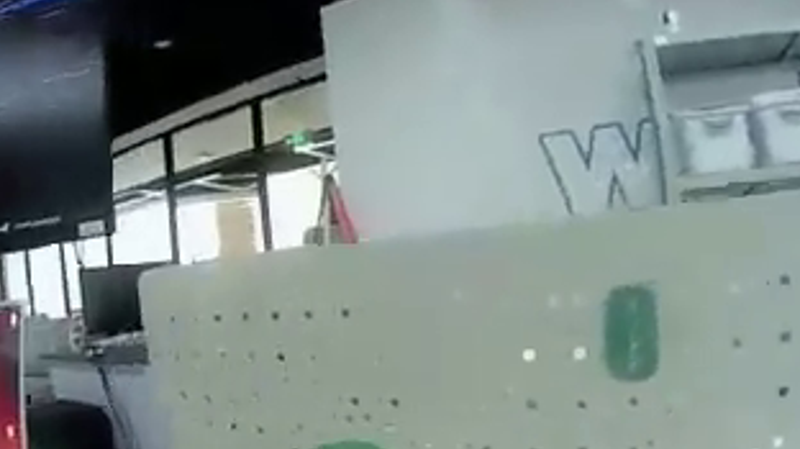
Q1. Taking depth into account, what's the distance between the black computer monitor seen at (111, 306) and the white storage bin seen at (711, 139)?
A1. It comes to 282.2 centimeters.

